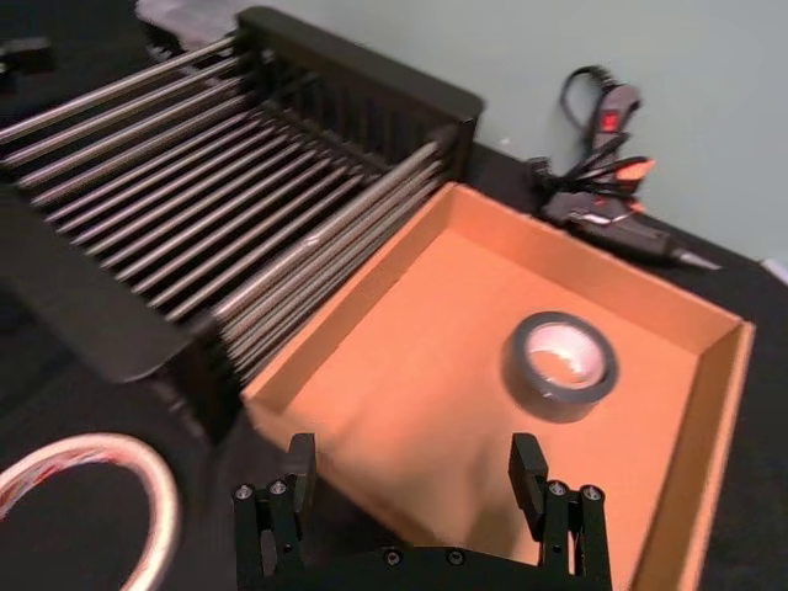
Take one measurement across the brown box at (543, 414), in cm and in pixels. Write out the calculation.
Real size ≈ 20.3 cm
Edges: (324, 308), (716, 498)
Size in pixels = √((716 - 324)² + (498 - 308)²) = 436 px
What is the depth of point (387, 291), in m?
0.319
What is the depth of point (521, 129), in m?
0.406
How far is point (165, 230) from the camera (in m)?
0.327
